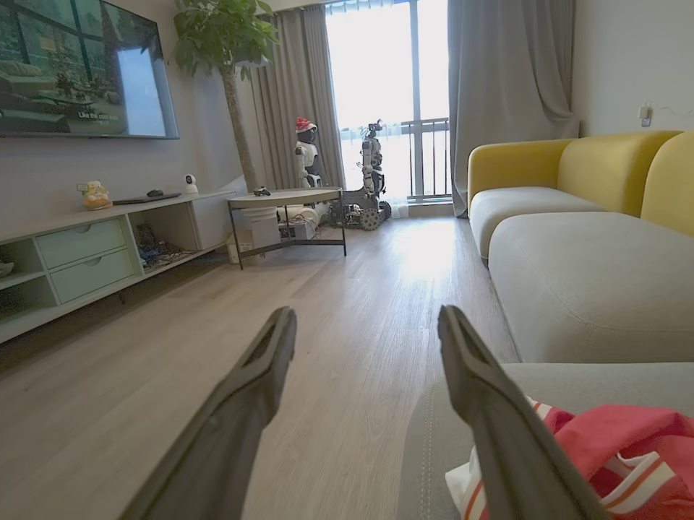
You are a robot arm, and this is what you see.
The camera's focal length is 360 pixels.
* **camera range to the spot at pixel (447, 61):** 3.36 metres
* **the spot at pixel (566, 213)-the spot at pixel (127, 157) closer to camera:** the spot at pixel (566, 213)
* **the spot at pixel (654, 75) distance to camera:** 1.76 metres
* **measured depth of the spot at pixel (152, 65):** 2.38 metres
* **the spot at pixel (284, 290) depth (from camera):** 1.95 metres
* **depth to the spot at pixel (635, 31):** 1.96 metres
